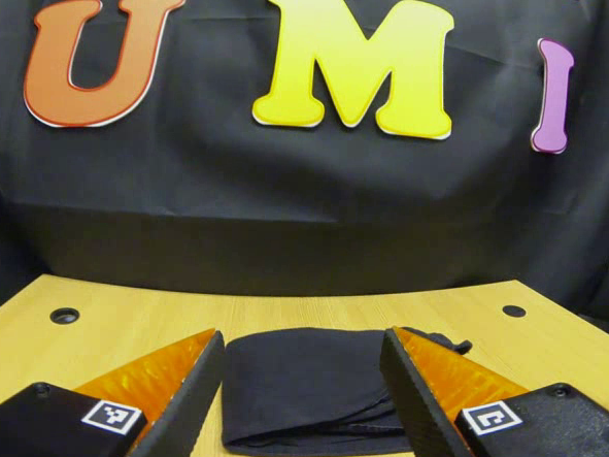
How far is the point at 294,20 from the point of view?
427mm

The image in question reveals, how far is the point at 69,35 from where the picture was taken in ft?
1.230

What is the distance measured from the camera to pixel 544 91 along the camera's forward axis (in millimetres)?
506

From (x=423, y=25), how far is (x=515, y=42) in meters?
0.226

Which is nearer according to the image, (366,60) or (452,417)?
(452,417)

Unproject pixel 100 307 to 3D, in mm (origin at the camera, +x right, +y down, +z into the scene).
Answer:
(-336, 155, 458)

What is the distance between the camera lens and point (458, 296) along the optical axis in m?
0.622

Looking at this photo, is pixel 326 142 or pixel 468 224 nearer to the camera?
pixel 326 142

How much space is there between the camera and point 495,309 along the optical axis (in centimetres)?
56.3

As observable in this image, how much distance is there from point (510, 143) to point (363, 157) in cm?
31.2

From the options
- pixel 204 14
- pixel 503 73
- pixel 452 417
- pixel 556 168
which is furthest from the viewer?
pixel 556 168

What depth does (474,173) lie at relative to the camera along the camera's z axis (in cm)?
54.2

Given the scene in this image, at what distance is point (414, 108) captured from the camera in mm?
499

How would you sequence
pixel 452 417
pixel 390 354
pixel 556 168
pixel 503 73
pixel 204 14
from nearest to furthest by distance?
pixel 452 417
pixel 390 354
pixel 204 14
pixel 503 73
pixel 556 168

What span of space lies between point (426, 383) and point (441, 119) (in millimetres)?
537

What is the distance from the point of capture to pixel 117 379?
0.295 feet

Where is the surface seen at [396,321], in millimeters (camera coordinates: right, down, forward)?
(156, 183, 531)

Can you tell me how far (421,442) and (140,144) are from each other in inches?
20.70

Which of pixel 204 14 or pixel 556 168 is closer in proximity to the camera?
pixel 204 14

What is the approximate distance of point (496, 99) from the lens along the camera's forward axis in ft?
1.641

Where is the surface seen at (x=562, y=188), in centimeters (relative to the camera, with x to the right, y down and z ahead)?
(60.4, -9.4, 59.6)

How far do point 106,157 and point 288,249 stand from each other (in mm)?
348

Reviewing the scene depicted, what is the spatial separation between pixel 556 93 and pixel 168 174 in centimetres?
80.3
